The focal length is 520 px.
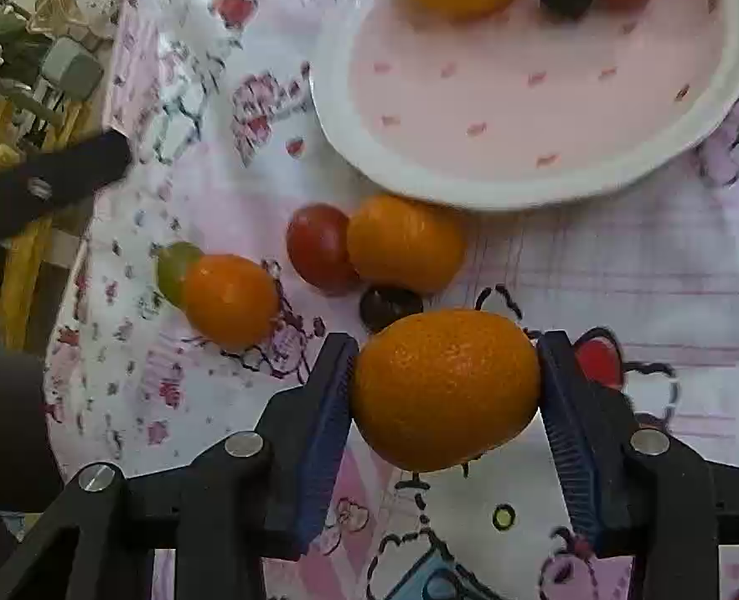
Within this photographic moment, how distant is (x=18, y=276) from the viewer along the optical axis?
120.9 centimetres

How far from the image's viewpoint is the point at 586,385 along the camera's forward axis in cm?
9.0

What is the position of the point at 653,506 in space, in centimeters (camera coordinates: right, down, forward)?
(3.9, 3.1, 6.2)

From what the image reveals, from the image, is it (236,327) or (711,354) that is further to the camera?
(236,327)

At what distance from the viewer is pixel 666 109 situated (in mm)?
154

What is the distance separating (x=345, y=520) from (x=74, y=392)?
0.20 m

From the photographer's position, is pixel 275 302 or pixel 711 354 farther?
pixel 275 302

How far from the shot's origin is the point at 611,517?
0.209 ft

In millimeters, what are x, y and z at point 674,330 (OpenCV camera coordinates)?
(96, 13, 145)

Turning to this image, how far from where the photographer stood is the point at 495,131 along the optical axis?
196 millimetres

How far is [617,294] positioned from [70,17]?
210.1 centimetres

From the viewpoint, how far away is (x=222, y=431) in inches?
8.98

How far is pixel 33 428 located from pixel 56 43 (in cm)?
185.7

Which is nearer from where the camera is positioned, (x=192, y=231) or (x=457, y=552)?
(x=457, y=552)

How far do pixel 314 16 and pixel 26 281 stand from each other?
4.341ft

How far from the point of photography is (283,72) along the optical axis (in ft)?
0.84

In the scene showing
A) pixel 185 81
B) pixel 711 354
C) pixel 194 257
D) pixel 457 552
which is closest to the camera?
pixel 711 354

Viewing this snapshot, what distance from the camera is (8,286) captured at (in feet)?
4.05

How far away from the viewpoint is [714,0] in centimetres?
14.6

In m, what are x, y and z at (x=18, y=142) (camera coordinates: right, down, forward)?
(-1.422, -0.537, 1.640)

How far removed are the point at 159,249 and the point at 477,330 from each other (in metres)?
0.22

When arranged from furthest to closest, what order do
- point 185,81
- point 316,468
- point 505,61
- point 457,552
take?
point 185,81 > point 505,61 > point 457,552 > point 316,468

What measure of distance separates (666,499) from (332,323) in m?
0.17
